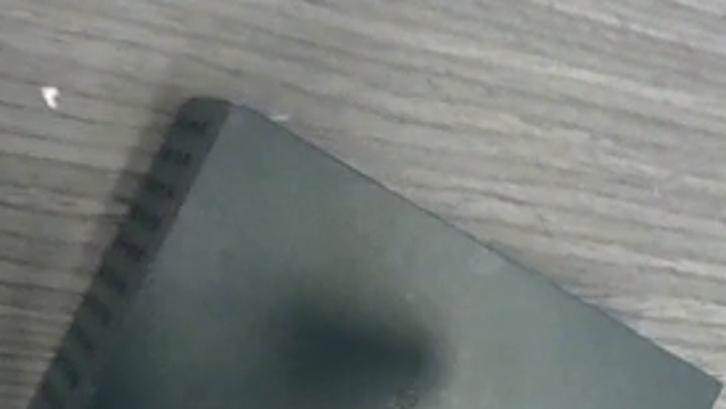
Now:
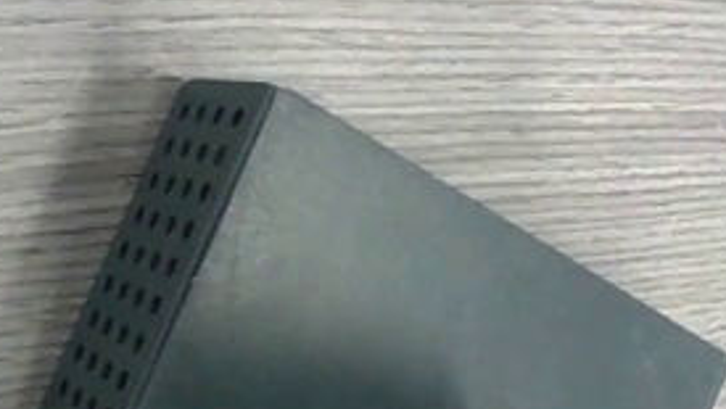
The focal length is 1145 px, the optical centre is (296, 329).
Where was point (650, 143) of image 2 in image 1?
out of view
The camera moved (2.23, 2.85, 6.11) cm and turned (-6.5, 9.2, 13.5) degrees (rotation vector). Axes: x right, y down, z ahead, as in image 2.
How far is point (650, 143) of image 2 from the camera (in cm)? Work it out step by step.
Match in image 1: out of view, so can't triangulate
Estimated depth ≈ 20.4 cm
